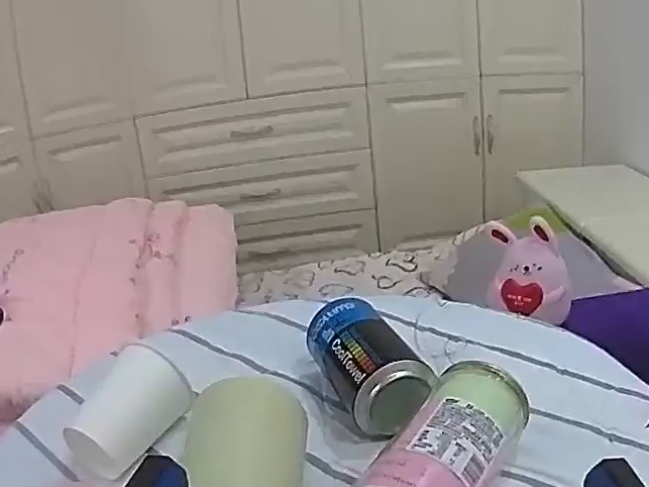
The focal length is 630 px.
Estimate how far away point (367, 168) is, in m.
2.120
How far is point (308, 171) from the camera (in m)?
2.090
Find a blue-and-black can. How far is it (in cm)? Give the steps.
Location: (368, 363)
Edge pixels: (335, 393), (397, 334)
Span in pixels = sqrt((397 - 335)**2 + (393 - 334)**2) = 86 px
Real span ~ 6.0 cm
Depth = focal length * real span / span in pixels = 630 * 6.0 / 86 = 44.0 cm
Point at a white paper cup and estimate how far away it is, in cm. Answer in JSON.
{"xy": [143, 395], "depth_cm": 42.0}
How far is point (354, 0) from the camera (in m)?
1.863
